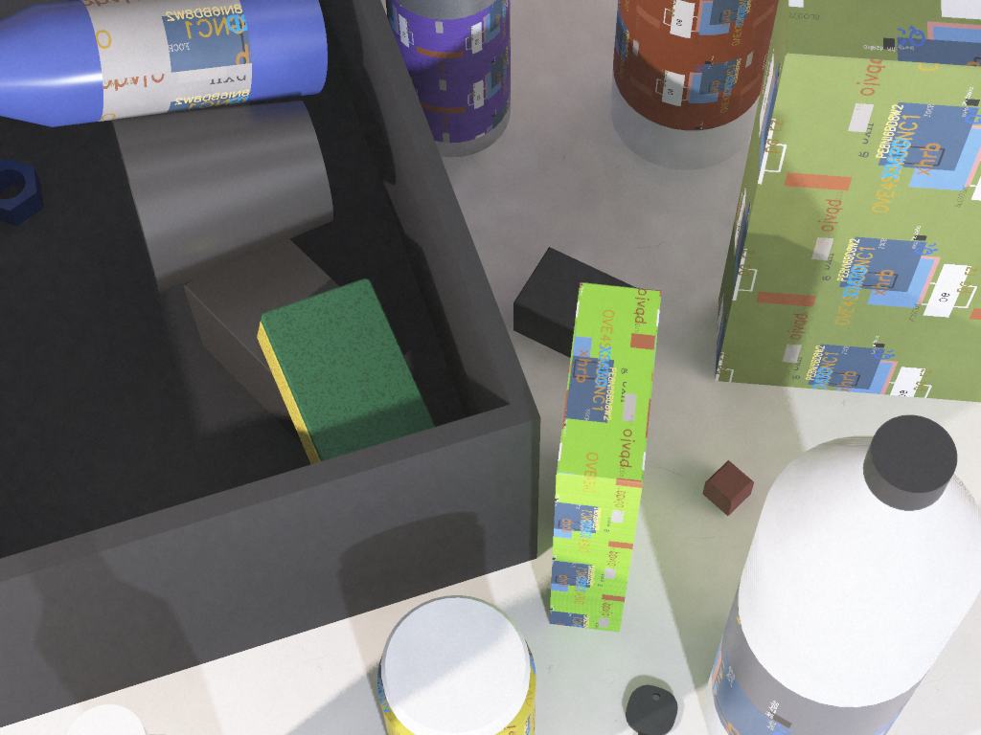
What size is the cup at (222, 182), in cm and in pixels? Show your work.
Real span ≈ 9.6 cm
Endpoints: (135, 206), (321, 155)
Span in the image = √((321 - 135)² + (206 - 155)²) = 193 px
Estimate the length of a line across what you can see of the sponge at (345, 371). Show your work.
Real span ≈ 6.3 cm
Endpoints: (282, 398), (400, 348)
Span in the image = √((400 - 282)² + (398 - 348)²) = 128 px
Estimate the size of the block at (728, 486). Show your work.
Real span ≈ 2.2 cm
Endpoints: (713, 502), (743, 472)
Span in the image = √((743 - 713)² + (502 - 472)²) = 42 px
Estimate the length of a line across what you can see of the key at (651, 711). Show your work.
Real span ≈ 2.4 cm
Endpoints: (628, 705), (675, 717)
Span in the image = √((675 - 628)² + (717 - 705)²) = 49 px
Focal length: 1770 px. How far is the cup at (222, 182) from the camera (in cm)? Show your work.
Distance from the camera = focal length · real span / span in the image = 1770 · 9.6 / 193 = 88.0 cm
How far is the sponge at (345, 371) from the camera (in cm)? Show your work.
Distance from the camera = focal length · real span / span in the image = 1770 · 6.3 / 128 = 87.1 cm
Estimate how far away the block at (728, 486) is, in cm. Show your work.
Distance from the camera = focal length · real span / span in the image = 1770 · 2.2 / 42 = 92.7 cm
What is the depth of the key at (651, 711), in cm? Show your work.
Distance from the camera = focal length · real span / span in the image = 1770 · 2.4 / 49 = 86.7 cm
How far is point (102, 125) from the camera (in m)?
1.06
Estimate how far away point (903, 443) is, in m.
0.62
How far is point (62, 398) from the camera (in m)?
0.98
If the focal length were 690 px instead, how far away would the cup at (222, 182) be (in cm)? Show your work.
Distance from the camera = focal length · real span / span in the image = 690 · 9.6 / 193 = 34.3 cm
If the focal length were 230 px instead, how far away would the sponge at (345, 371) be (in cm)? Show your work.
Distance from the camera = focal length · real span / span in the image = 230 · 6.3 / 128 = 11.3 cm
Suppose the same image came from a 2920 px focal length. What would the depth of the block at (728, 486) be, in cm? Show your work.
Distance from the camera = focal length · real span / span in the image = 2920 · 2.2 / 42 = 153.0 cm
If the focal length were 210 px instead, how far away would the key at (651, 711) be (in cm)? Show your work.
Distance from the camera = focal length · real span / span in the image = 210 · 2.4 / 49 = 10.3 cm
